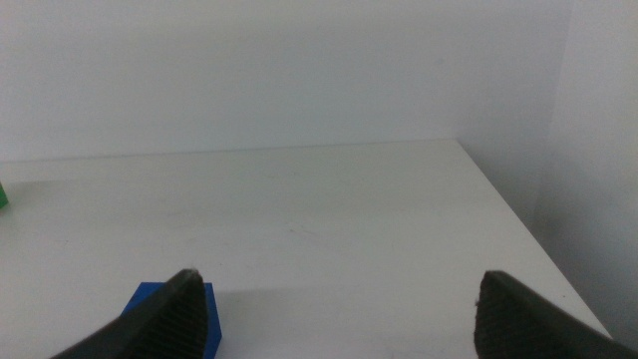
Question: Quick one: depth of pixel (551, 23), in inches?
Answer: ~23.7 inches

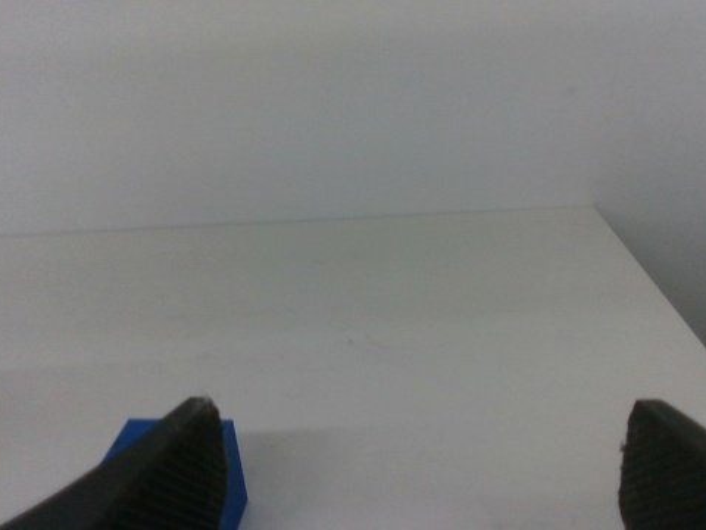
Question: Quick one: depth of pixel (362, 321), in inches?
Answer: ~19.8 inches

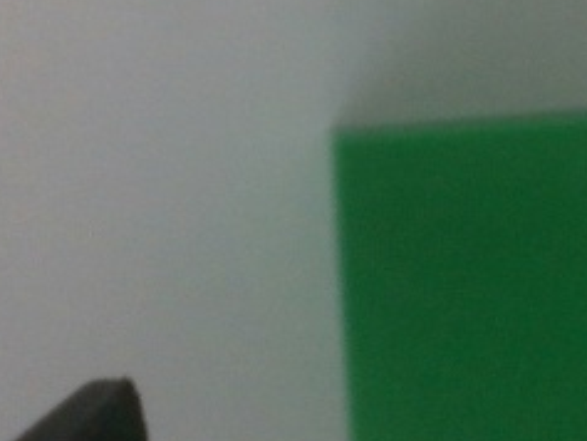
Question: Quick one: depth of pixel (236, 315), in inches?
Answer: ~7.2 inches

